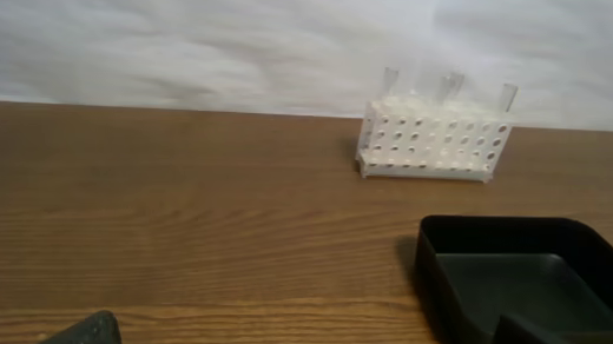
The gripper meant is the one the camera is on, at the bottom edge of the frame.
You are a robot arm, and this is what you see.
### Determine whether the black tray at x=535, y=269 is within 80 centimeters of the end-effector fingertips.
yep

